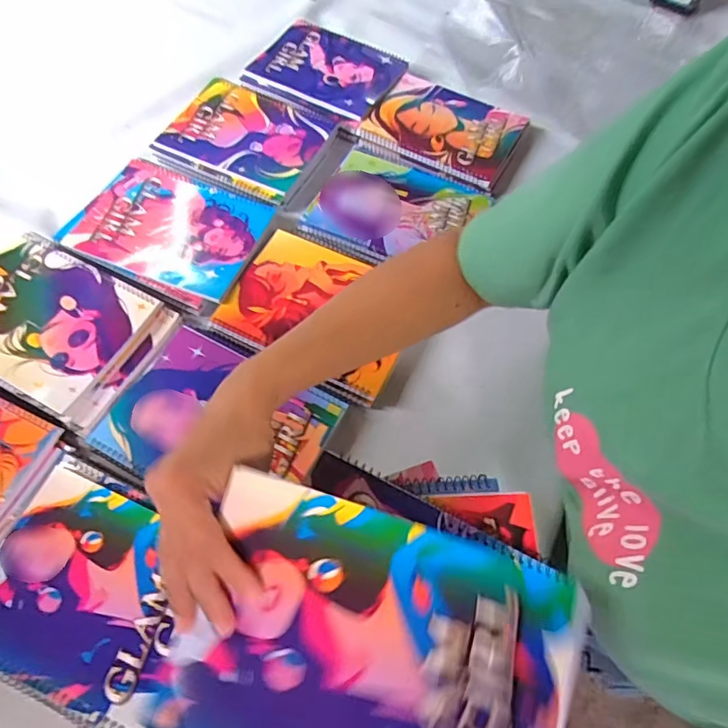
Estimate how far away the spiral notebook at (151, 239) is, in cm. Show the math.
Edge pixels: (97, 194), (244, 264)
True span ≈ 19.1 cm
Span in the image = √((244 - 97)² + (264 - 194)²) = 163 px
Focal length ≈ 490 px
Distance = focal length × true span / span in the image = 490 × 19.1 / 163 = 57.4 cm
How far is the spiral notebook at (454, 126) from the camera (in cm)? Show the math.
Edge pixels: (374, 105), (511, 156)
True span ≈ 20.3 cm
Span in the image = √((511 - 374)² + (156 - 105)²) = 146 px
Distance = focal length × true span / span in the image = 490 × 20.3 / 146 = 68.1 cm
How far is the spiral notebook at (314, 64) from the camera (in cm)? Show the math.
Edge pixels: (241, 78), (407, 63)
True span ≈ 24.5 cm
Span in the image = √((407 - 241)² + (78 - 63)²) = 167 px
Distance = focal length × true span / span in the image = 490 × 24.5 / 167 = 71.9 cm
